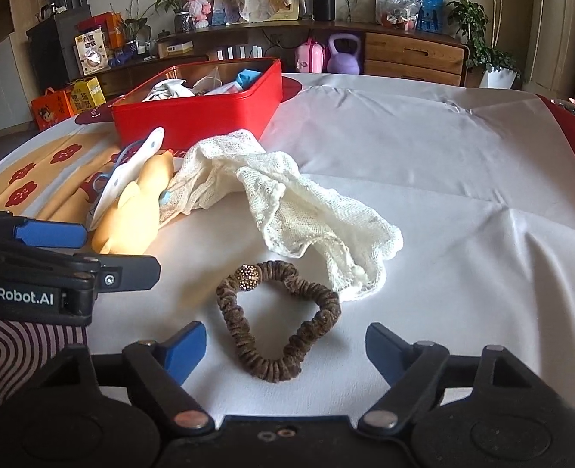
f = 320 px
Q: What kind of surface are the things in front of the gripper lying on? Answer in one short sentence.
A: They are lying on a table with a smooth, pale grey or white covering.
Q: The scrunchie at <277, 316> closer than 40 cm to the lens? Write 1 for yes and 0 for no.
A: 1
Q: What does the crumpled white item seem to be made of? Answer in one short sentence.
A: It seems to be made of a soft, loosely woven fabric.
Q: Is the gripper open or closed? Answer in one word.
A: Open
